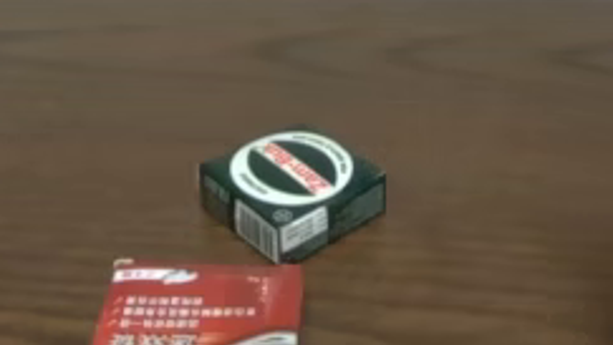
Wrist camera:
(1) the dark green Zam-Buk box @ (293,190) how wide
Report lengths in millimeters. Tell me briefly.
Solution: The estimated width of the dark green Zam-Buk box @ (293,190) is 68 millimetres.
